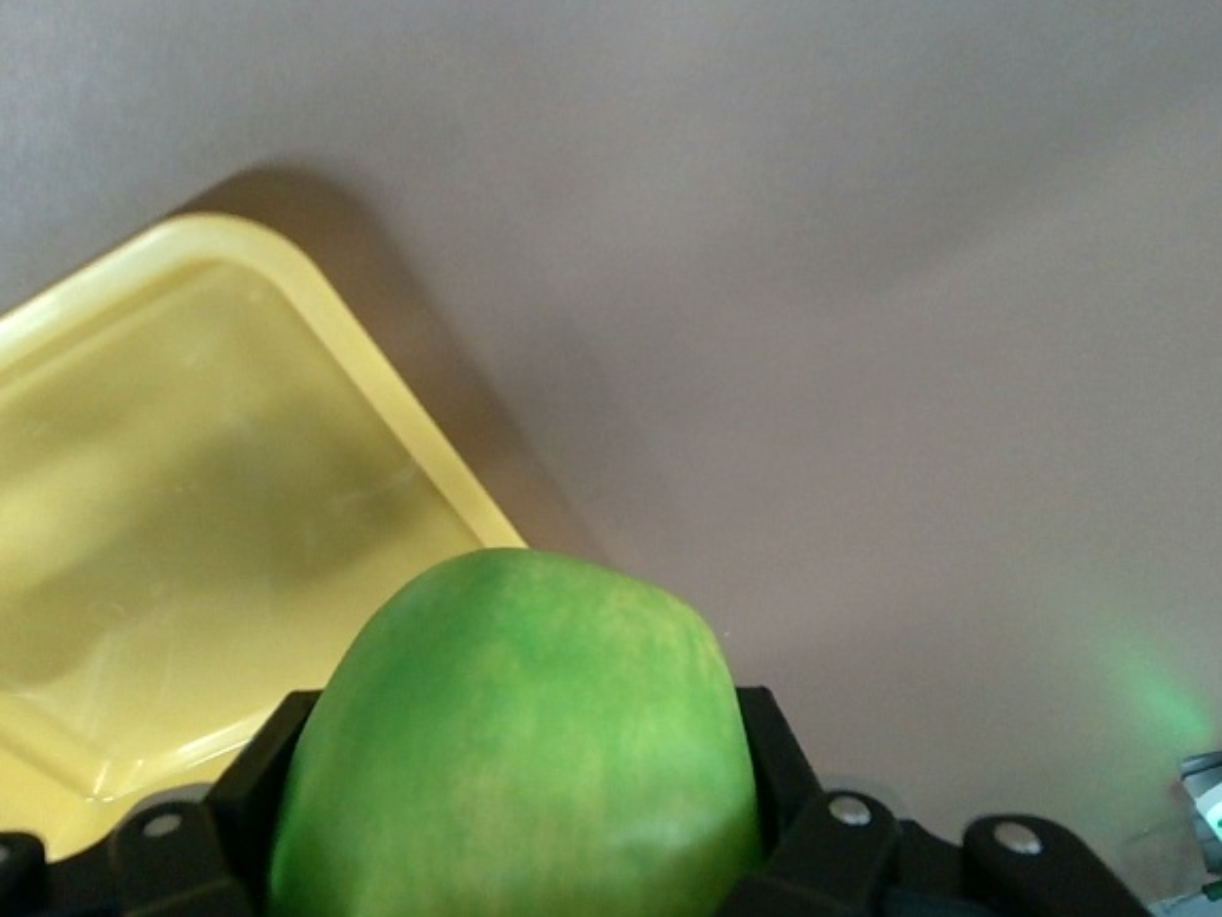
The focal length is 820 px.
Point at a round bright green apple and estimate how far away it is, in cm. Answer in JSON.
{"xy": [525, 752], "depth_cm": 10.4}
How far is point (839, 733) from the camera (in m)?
0.47
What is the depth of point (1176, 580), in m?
0.42
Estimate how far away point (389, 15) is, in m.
0.25
